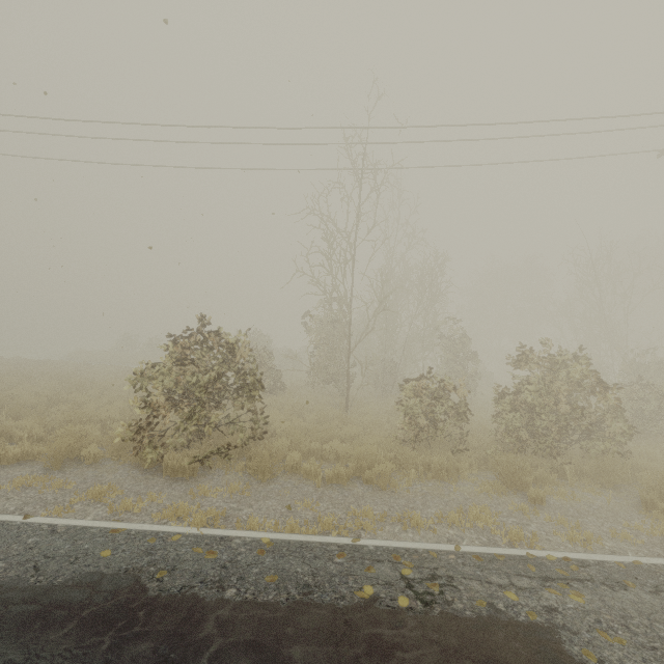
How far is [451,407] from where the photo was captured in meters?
9.14

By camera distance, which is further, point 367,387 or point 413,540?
point 367,387

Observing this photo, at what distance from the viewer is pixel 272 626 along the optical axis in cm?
316

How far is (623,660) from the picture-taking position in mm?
3025

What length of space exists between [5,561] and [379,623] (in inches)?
168

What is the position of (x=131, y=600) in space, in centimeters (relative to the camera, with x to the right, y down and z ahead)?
(-204, 272, 337)

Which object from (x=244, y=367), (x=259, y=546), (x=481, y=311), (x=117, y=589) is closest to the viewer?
(x=117, y=589)

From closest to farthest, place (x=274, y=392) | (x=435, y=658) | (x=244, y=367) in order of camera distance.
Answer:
(x=435, y=658), (x=244, y=367), (x=274, y=392)

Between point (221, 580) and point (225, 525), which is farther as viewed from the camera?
point (225, 525)

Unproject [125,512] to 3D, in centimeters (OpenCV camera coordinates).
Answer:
(-335, 291, 537)

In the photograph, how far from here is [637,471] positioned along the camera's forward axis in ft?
28.0

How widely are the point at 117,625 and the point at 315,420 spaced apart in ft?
28.1

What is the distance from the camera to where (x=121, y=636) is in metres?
2.95

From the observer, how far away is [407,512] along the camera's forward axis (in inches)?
236

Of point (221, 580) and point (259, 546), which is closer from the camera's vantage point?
point (221, 580)

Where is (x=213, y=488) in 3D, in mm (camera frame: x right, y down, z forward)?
(-2312, 3039, 6461)

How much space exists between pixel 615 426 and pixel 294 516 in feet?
28.1

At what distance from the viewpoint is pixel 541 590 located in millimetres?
3904

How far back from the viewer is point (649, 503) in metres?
6.64
